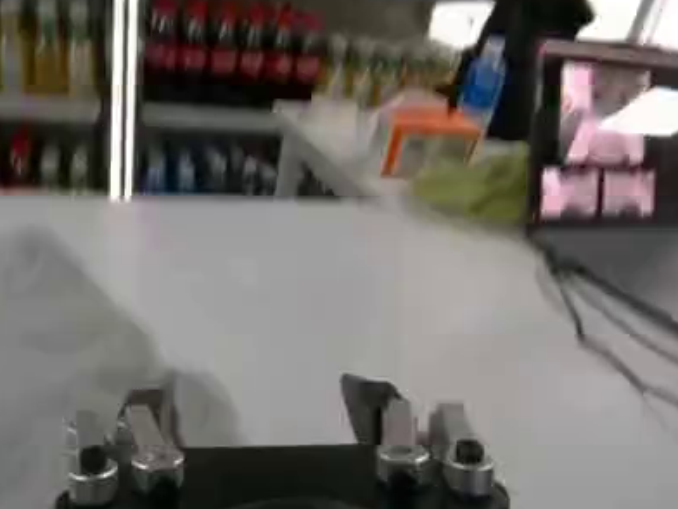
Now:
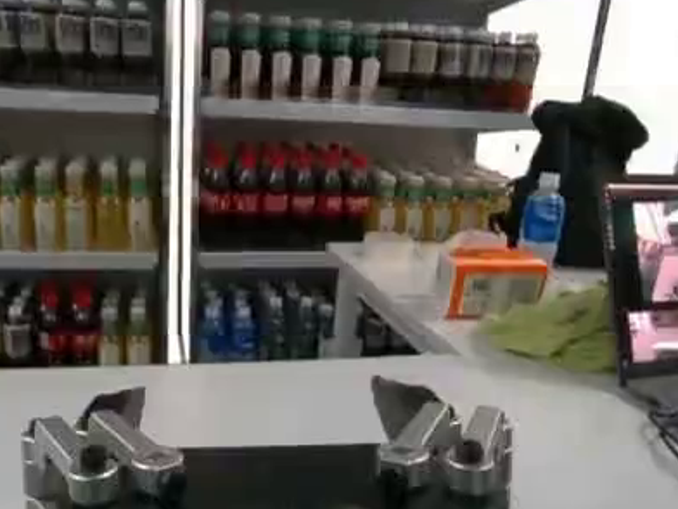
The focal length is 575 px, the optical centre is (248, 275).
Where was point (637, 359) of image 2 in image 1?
[544, 214]
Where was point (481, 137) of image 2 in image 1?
[437, 9]
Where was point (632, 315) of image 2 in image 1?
[545, 176]
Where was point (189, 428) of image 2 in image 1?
[129, 250]
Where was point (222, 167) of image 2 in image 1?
[170, 17]
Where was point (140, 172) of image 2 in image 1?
[82, 15]
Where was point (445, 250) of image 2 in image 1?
[386, 109]
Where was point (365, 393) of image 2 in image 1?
[298, 231]
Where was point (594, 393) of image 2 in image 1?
[502, 242]
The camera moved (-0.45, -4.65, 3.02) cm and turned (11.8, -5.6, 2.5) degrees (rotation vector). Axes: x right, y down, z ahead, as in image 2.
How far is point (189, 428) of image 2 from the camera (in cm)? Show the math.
In image 1: (129, 250)
Lens distortion: small
With the camera's turn undone = (129, 250) rotated by (-11.8, 5.6, -2.5) degrees = (187, 373)
Disparity in y = 373 - 428 = -55 px
Pixels from centre = 373 - 275 = 98 px
Depth = (focal length · move down - pixels from centre · move ahead) / disparity = (575 · (-4.65) - 98 · 3.02) / (-55) = (-2673.75 - 295.96) / (-55) = -2969.71 / (-55) = 54.0 cm
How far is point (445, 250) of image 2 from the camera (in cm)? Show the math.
In image 1: (386, 109)
Lens distortion: small
With the camera's turn undone = (386, 109) rotated by (-11.8, 5.6, -2.5) degrees = (436, 222)
Disparity in y = 222 - 250 = -28 px
Pixels from centre = 222 - 275 = -53 px
Depth = (focal length · move down - pixels from centre · move ahead) / disparity = (575 · (-4.65) - (-53) · 3.02) / (-28) = (-2673.75 - (-160.06)) / (-28) = -2513.69 / (-28) = 89.8 cm
